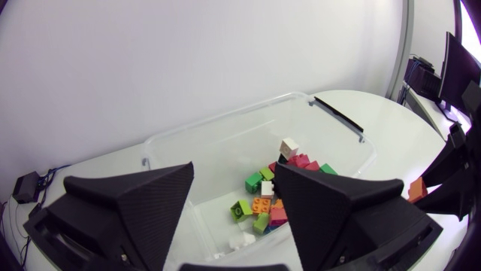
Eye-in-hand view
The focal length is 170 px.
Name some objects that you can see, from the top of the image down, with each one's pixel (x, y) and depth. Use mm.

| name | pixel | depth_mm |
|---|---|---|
| white toy block | [288, 147] | 312 |
| clear plastic bin | [225, 150] | 276 |
| red toy block | [300, 160] | 285 |
| red toy block | [314, 165] | 266 |
| green toy block | [325, 168] | 247 |
| green toy block | [266, 172] | 328 |
| green toy block | [252, 183] | 311 |
| white toy block | [267, 187] | 300 |
| green toy block | [240, 211] | 272 |
| red toy block | [278, 217] | 223 |
| green toy block | [259, 226] | 241 |
| white toy block | [237, 242] | 247 |

